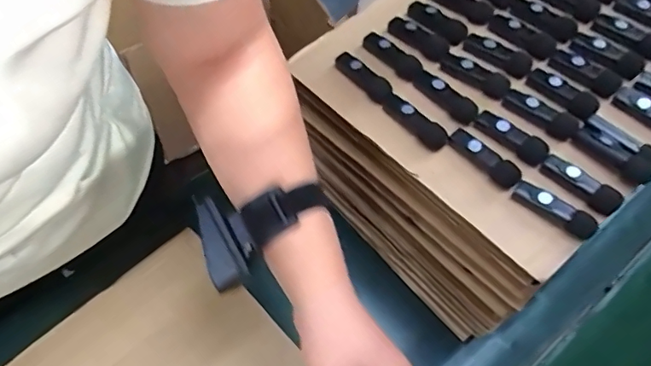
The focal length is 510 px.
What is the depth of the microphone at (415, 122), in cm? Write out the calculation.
Edges: (387, 97), (444, 146)
True size parallel to the image plane: about 6.4 cm
Size in the image = sqrt((444 - 387)^2 + (146 - 97)^2) = 75 px
Depth = focal length * true size / size in the image = 510 * 6.4 / 75 = 43.5 cm
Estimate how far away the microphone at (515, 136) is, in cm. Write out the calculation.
Edges: (479, 114), (545, 159)
True size parallel to the image plane: about 6.7 cm
Size in the image = sqrt((545 - 479)^2 + (159 - 114)^2) = 80 px
Depth = focal length * true size / size in the image = 510 * 6.7 / 80 = 42.7 cm
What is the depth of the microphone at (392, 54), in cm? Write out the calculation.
Edges: (366, 36), (417, 75)
True size parallel to the image plane: about 6.0 cm
Size in the image = sqrt((417 - 366)^2 + (75 - 36)^2) = 64 px
Depth = focal length * true size / size in the image = 510 * 6.0 / 64 = 47.8 cm
